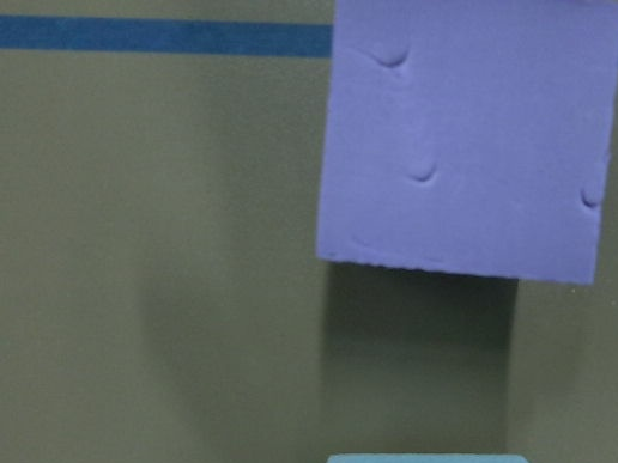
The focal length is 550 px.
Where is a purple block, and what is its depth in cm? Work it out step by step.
Location: (470, 114)
Edge pixels: (328, 120), (608, 143)
Apparent size = sqrt((608 - 328)**2 + (143 - 120)**2) = 281 px
True size ~ 5.9 cm
Distance from the camera = focal length * true size / apparent size = 550 * 5.9 / 281 = 11.5 cm
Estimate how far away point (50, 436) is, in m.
0.181
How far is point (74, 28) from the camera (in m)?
0.171
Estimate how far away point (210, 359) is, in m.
0.180
